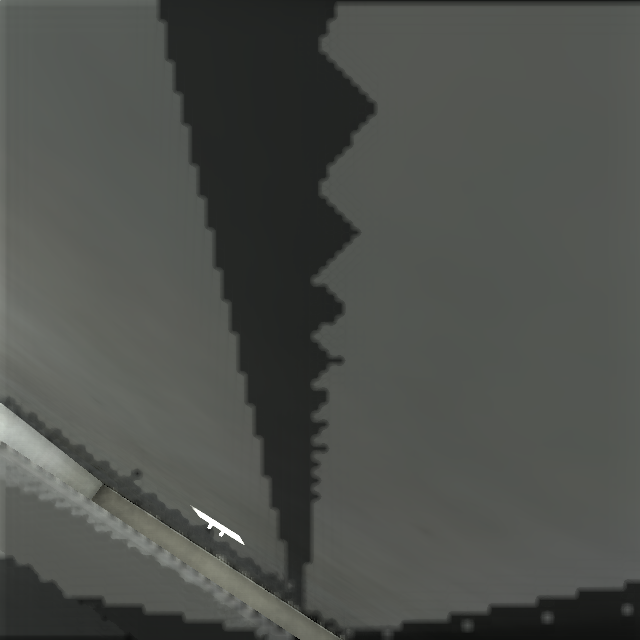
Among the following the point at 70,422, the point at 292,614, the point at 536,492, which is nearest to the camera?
the point at 536,492

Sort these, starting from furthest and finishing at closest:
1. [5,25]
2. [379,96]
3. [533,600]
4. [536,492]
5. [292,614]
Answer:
[292,614]
[533,600]
[536,492]
[5,25]
[379,96]

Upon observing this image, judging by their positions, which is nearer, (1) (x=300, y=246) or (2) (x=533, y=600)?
(1) (x=300, y=246)

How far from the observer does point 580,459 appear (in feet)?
0.345

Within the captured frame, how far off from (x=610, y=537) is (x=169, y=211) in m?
0.137

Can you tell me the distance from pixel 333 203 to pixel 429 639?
49.4 centimetres

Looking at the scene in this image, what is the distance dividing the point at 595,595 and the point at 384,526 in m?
0.092

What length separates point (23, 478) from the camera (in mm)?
70

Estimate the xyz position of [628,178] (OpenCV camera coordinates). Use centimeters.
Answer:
(3.6, -1.7, 5.7)

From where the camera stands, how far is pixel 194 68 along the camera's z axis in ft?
0.253

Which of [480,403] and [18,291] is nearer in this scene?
[480,403]

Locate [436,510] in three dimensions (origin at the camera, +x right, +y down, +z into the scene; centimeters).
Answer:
(4.2, 6.9, 17.6)

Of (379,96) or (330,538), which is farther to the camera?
(330,538)

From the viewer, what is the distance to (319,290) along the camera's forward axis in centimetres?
10.7

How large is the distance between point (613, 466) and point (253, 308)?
90 millimetres

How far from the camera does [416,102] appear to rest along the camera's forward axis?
2.47 inches

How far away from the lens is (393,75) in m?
0.062

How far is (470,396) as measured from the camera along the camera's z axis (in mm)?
108

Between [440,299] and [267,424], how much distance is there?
128 mm

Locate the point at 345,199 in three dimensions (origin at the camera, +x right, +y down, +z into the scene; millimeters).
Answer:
(4, -20, 82)

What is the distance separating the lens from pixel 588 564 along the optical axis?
0.474 feet

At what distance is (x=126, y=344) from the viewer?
216 millimetres

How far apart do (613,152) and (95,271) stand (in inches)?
6.20
